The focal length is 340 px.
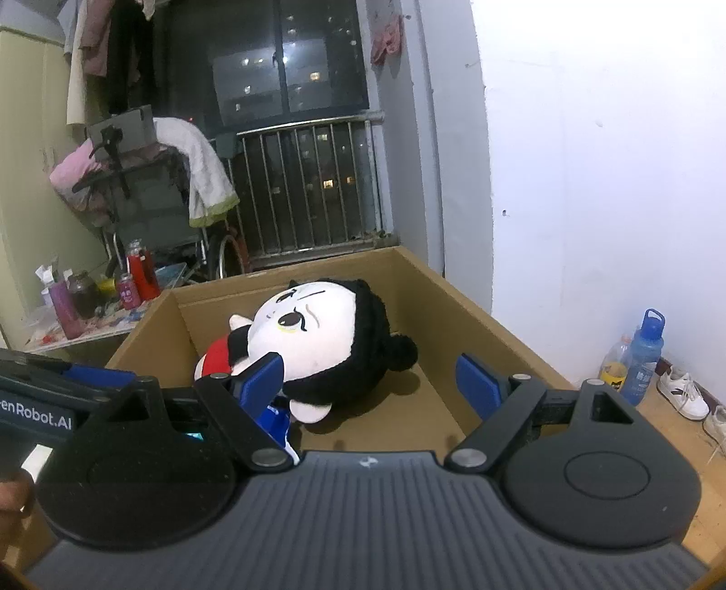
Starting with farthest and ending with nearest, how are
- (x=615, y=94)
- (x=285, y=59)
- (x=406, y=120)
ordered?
(x=285, y=59) → (x=406, y=120) → (x=615, y=94)

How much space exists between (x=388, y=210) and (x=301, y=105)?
1.004m

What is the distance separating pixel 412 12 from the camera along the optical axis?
1315 mm

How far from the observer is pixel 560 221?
68.5 cm

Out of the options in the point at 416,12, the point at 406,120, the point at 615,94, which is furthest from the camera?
the point at 406,120

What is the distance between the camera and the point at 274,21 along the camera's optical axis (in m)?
1.891

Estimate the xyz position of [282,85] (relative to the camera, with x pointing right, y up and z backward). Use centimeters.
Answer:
(-61.4, 140.5, -208.8)

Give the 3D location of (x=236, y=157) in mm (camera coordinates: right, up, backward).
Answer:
(-915, 861, -2121)

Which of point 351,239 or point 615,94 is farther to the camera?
point 351,239

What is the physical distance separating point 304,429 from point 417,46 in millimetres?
1739

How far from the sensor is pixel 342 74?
2119 mm

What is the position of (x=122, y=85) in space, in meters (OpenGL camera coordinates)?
(-1.166, 0.935, -1.087)

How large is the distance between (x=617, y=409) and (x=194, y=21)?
298.2 cm

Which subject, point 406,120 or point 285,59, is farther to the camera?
point 285,59

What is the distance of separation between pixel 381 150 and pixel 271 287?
2136mm

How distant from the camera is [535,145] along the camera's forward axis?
0.612 meters

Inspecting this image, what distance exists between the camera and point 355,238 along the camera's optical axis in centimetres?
249.2

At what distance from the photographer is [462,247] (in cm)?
82.9

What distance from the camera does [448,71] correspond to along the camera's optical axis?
67.5cm

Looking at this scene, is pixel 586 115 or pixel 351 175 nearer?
pixel 586 115

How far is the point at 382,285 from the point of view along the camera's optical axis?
417mm

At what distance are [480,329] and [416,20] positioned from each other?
1.765 m

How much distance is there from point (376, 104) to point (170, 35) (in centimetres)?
175.0
